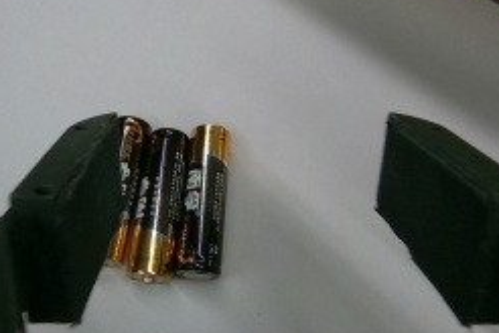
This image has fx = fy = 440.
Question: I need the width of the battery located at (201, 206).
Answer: around 1.3cm

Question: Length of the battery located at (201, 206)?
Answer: around 5.0cm

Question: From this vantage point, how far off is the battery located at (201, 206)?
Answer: around 13.7cm

